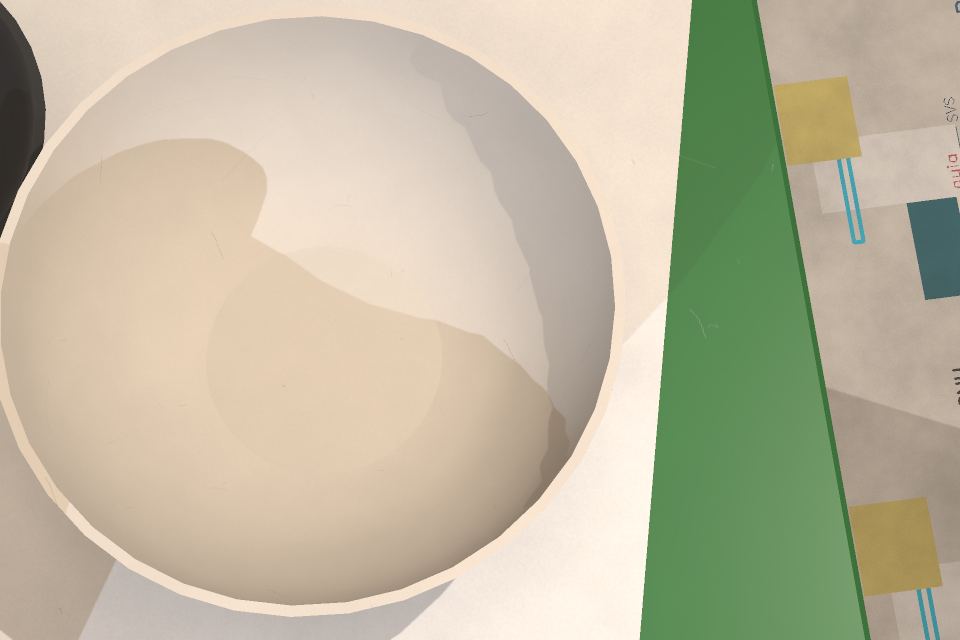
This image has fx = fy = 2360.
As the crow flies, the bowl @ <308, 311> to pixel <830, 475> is 0.16 m.
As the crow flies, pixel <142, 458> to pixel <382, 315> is 0.08 m.
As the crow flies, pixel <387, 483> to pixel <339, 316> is 0.05 m.
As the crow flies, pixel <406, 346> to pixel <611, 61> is 0.11 m.
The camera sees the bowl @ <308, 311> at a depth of 0.70 m.
